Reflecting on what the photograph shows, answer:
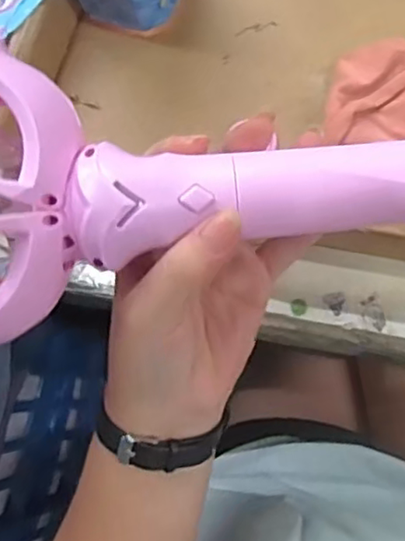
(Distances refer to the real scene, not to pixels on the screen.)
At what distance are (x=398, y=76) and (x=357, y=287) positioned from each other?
15.1cm

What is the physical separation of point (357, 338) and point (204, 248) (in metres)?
0.199

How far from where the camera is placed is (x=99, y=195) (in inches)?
9.14

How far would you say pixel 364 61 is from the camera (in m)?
0.415

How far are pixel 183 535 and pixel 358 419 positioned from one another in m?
0.244

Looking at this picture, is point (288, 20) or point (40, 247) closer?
point (40, 247)

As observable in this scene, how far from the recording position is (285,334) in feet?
1.345

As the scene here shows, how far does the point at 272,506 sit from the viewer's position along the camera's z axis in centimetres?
38.7

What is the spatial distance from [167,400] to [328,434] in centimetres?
25.4

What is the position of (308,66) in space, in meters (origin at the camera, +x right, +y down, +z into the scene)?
(0.080, -0.154, 0.444)

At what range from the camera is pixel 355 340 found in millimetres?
404

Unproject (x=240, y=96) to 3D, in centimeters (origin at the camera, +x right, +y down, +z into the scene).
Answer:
(2.8, -12.9, 44.4)

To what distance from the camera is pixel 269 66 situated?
44.9 centimetres

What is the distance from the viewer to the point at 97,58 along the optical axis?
0.473m

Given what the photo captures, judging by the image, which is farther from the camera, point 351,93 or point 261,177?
point 351,93

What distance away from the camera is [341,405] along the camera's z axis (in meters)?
0.531

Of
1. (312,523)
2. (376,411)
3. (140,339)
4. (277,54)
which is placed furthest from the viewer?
(376,411)

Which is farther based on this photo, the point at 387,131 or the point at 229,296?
the point at 387,131

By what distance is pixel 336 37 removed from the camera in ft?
1.475

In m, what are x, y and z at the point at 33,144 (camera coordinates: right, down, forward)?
(-0.061, -0.046, 0.226)

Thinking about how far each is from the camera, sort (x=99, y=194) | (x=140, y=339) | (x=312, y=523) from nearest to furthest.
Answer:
1. (x=99, y=194)
2. (x=140, y=339)
3. (x=312, y=523)

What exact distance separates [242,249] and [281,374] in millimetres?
295

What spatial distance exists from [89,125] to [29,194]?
0.243 m
